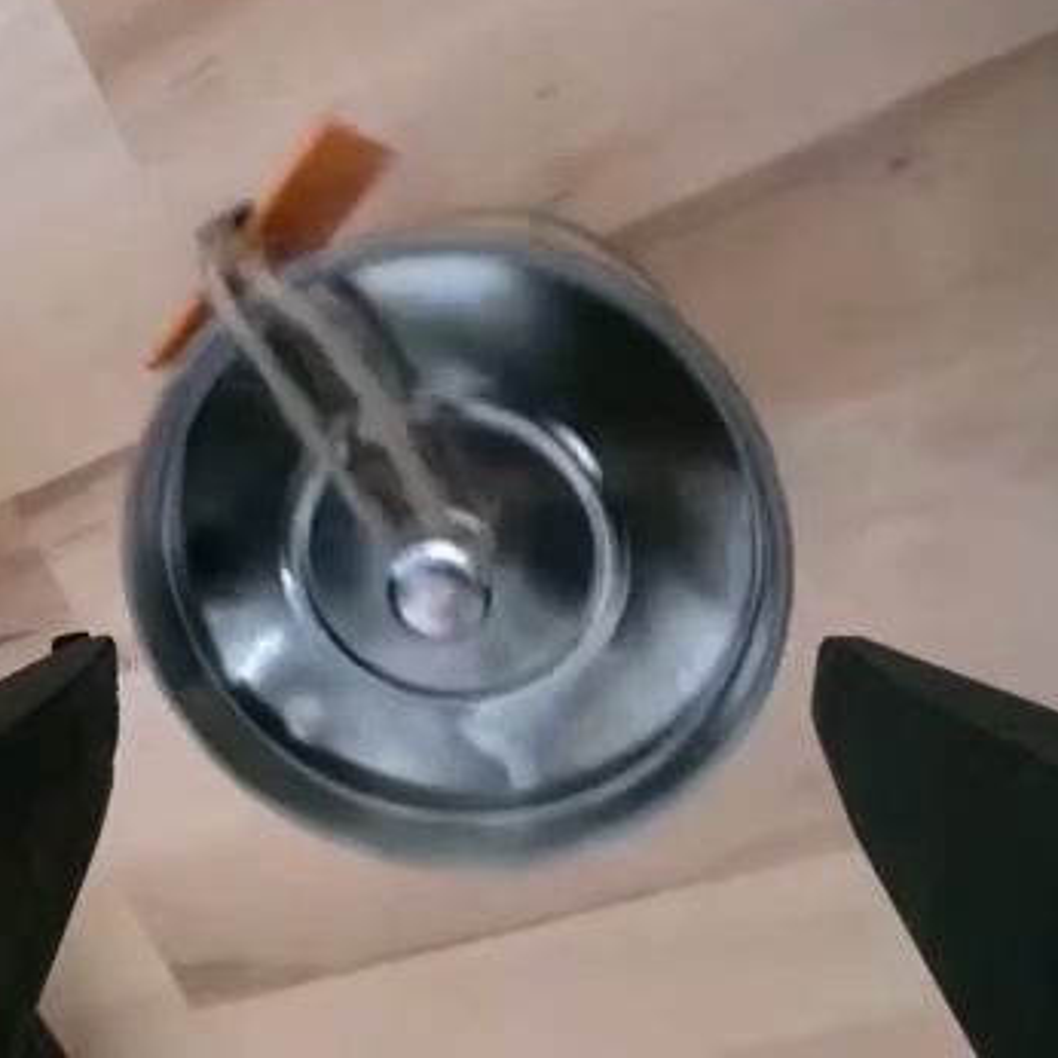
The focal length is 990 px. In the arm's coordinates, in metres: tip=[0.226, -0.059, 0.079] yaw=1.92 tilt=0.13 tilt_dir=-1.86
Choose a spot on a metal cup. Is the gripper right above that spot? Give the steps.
Metal cup: pixel (457, 582)
Spot straight below the gripper: (482, 670)
Error right in the picture ≈ -0.003 m
Error up in the picture ≈ 0.013 m
Picture right, in the arm's axes = (cos(yaw), sin(yaw)) = (cos(1.92), sin(1.92)) = (-0.342, 0.940)
Picture up, in the arm's axes = (-sin(yaw), cos(yaw)) = (-0.940, -0.342)
Move = error right · picture right + error up · picture up = -0.003 · (-0.342, 0.940) + 0.013 · (-0.940, -0.342) = (-0.011, -0.007) m
Goal = tip + move = (0.226, -0.059) + (-0.011, -0.007) = (0.215, -0.066) m
Distance to move = √((-0.011)² + (-0.007)²) = 0.013 m
Lined up (within 0.02 m)? 0.013 < 0.02, so yes
